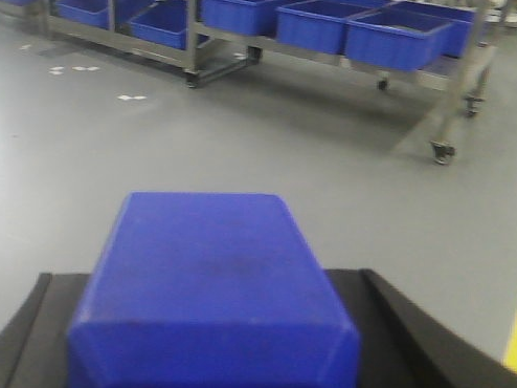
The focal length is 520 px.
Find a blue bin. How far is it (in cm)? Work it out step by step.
Position in the image: (211, 326)
Opposite edges: (74, 313), (345, 313)
Size in the image = 345 − 74 = 271 px
Actual size ≈ 4.0 cm
Distance = focal length × actual size ÷ size in the image = 520 × 4.0 ÷ 271 = 7.7 cm
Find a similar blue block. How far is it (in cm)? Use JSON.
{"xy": [390, 38], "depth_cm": 221.2}
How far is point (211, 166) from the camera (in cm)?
221.3
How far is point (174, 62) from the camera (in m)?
3.065
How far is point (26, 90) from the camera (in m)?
2.910
